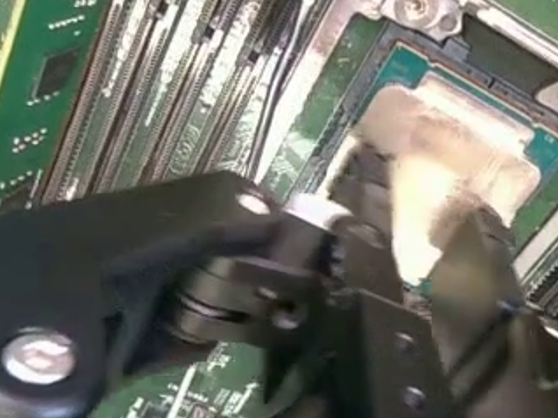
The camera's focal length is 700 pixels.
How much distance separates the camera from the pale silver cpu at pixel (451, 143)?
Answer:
14.8 centimetres
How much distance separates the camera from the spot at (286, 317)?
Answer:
10.7 centimetres
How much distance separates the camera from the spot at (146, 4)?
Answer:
15.1 centimetres
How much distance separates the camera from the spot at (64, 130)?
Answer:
16.6 centimetres
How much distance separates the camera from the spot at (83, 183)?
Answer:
17.5 centimetres
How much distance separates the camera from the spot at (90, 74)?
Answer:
15.9 centimetres
